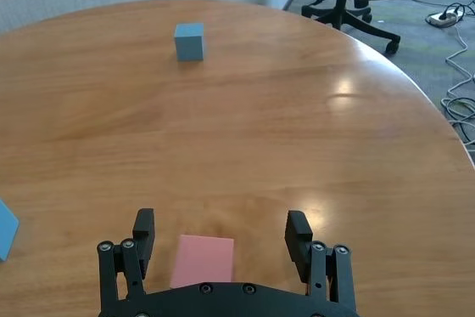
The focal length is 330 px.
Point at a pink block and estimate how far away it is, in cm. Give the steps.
Pixel: (204, 259)
Opposite edges: (175, 261), (232, 262)
Apparent span = sqrt((232 - 175)^2 + (262 - 261)^2) = 57 px
True span ≈ 2.9 cm
Depth = focal length * true span / apparent span = 330 * 2.9 / 57 = 16.8 cm
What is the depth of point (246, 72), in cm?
35.0
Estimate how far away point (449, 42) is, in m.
1.71
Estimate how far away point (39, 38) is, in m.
0.46
